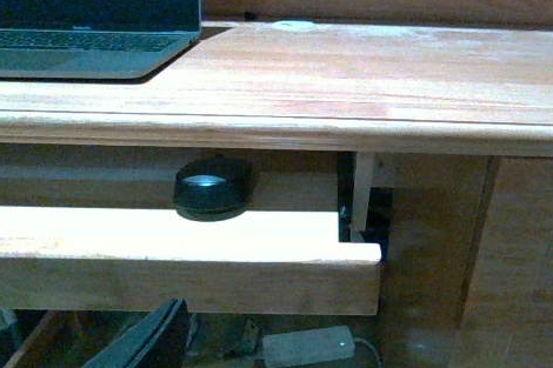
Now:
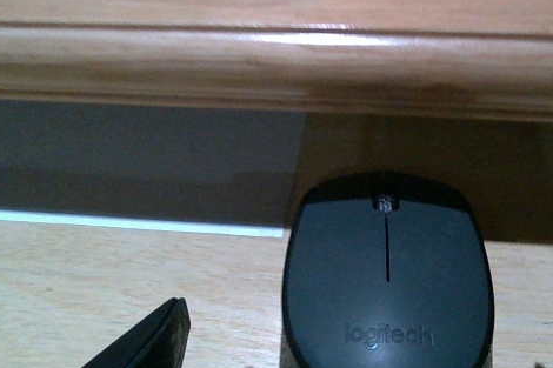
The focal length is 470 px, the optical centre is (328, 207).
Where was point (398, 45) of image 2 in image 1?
[194, 118]
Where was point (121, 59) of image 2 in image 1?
[104, 122]
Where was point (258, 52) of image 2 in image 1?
[150, 120]
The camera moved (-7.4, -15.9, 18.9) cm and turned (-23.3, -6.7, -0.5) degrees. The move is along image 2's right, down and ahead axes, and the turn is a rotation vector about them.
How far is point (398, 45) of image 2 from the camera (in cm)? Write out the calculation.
In image 1: (194, 118)
Lens distortion: small
With the camera's turn undone = (194, 118) rotated by (23.3, 6.7, 0.5) degrees = (236, -105)
Parallax in x = 236 - 398 = -162 px
Pixels from centre = 236 - 328 = -92 px
Depth = (focal length * move right - pixels from centre * move ahead) / parallax = (470 * (-7.4) - (-92) * 18.9) / (-162) = (-3478 - (-1738.8)) / (-162) = -1739.2 / (-162) = 10.7 cm
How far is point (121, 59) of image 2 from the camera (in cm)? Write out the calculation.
In image 1: (104, 122)
Lens distortion: small
With the camera's turn undone = (104, 122) rotated by (23.3, 6.7, 0.5) degrees = (138, -96)
Parallax in y = -96 - 59 = -155 px
Pixels from centre = -96 - 207 = -303 px
Depth = (focal length * move down - pixels from centre * move ahead) / parallax = (470 * (-15.9) - (-303) * 18.9) / (-155) = (-7473 - (-5726.7)) / (-155) = -1746.3 / (-155) = 11.3 cm
